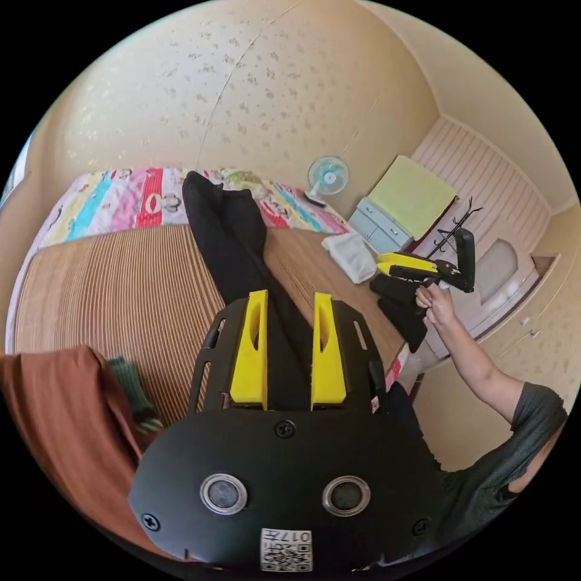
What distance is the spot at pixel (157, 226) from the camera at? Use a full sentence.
The z-distance from the camera to the spot at pixel (157, 226) is 0.528 m.
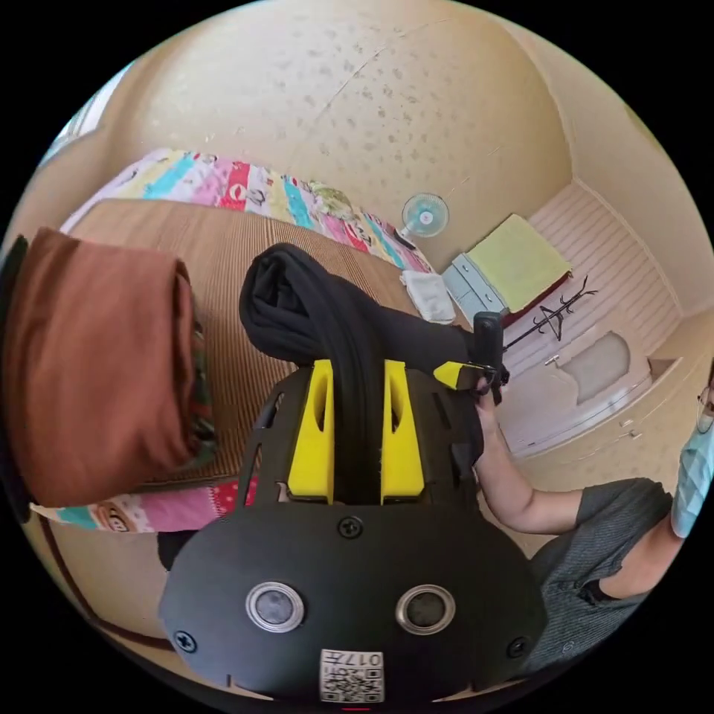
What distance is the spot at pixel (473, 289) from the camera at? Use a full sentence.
The z-distance from the camera to the spot at pixel (473, 289) is 2.368 m.
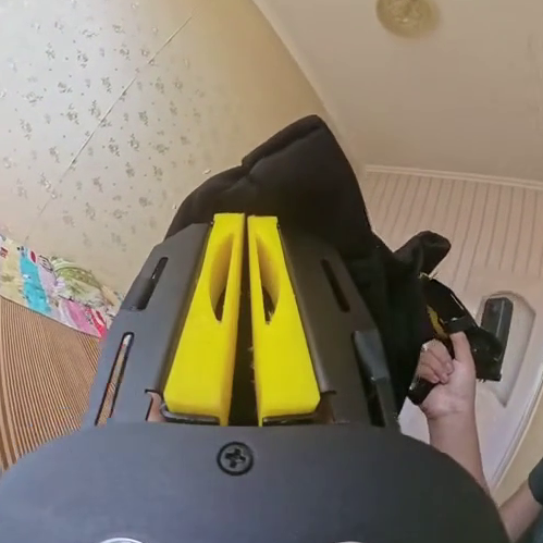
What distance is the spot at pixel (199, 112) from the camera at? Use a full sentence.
The z-distance from the camera to the spot at pixel (199, 112) is 2.207 m.
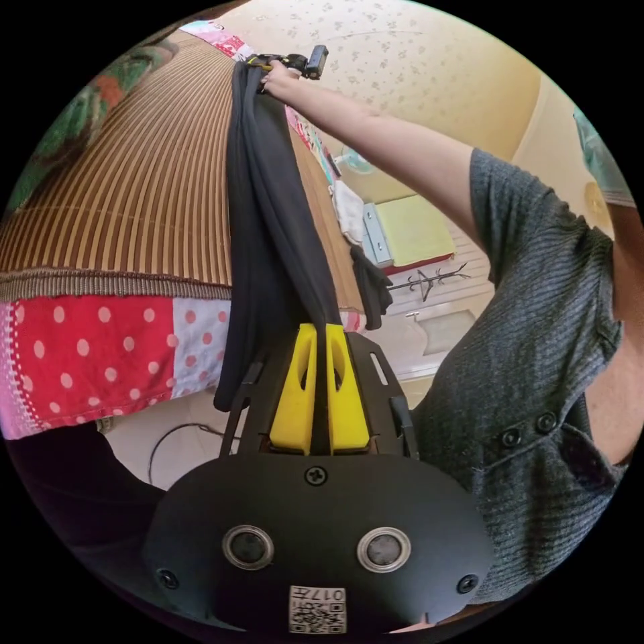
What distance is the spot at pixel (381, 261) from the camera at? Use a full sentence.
The z-distance from the camera to the spot at pixel (381, 261) is 2.477 m.
